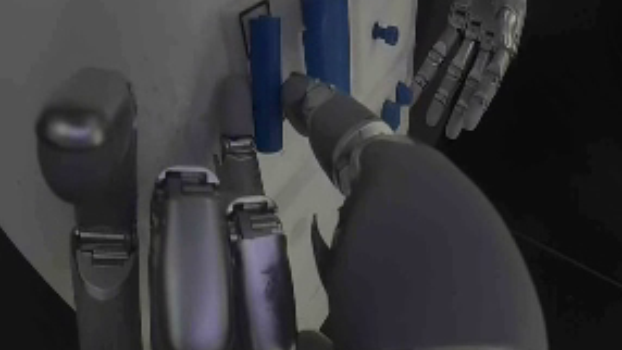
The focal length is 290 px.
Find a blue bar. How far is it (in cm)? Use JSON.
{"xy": [325, 3], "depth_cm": 15.6}
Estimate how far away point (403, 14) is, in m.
0.315
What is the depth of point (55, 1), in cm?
8.0
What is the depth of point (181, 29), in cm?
12.6
